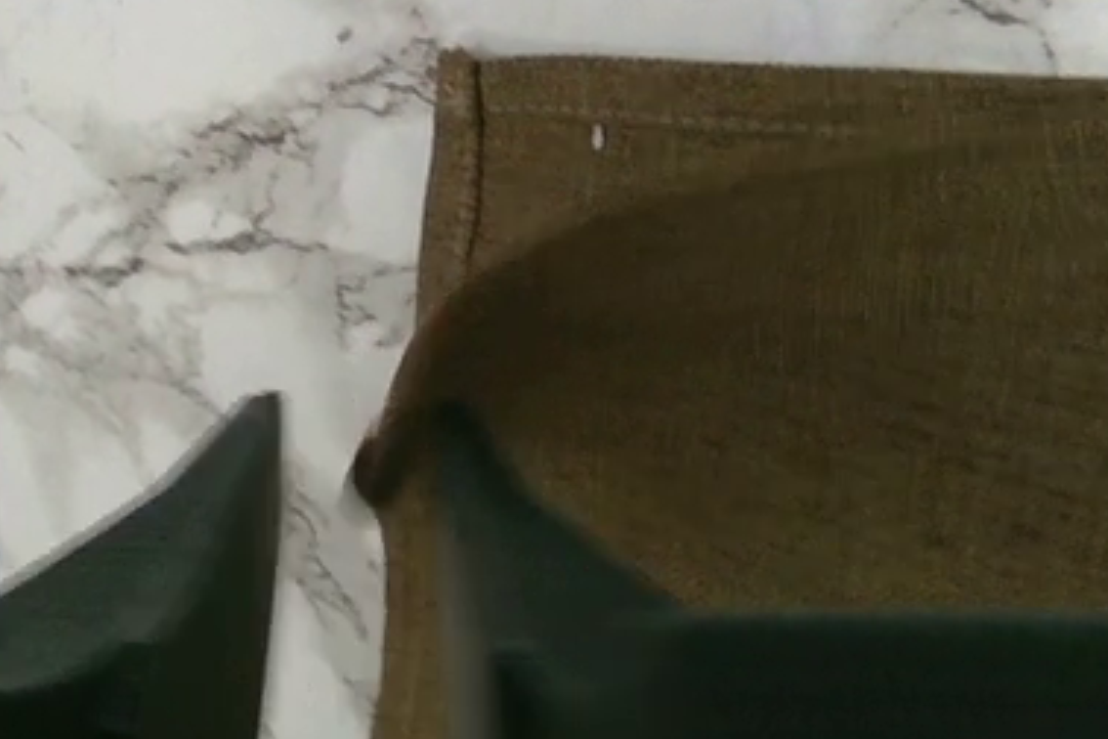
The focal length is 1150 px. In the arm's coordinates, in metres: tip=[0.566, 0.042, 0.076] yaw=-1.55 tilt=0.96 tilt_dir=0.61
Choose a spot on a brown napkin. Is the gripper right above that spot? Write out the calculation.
Brown napkin: pixel (828, 335)
Where the gripper would land: (534, 367)
Gap right in the picture: about 0.045 m
Gap up in the picture: about 0.009 m
Picture right, in the arm's axes = (cos(yaw), sin(yaw)) = (cos(-1.55), sin(-1.55)) = (0.021, -1.000)
Picture up, in the arm's axes = (-sin(yaw), cos(yaw)) = (1.000, 0.021)
Move = gap right * picture right + gap up * picture up = 0.045 * (0.021, -1.000) + 0.009 * (1.000, 0.021) = (0.010, -0.045) m
Goal = tip + move = (0.566, 0.042) + (0.010, -0.045) = (0.576, -0.003) m
Distance to move = sqrt(0.010^2 + (-0.045)^2) = 0.046 m
Lined up (within 0.02 m)? 0.046 >= 0.02, so no
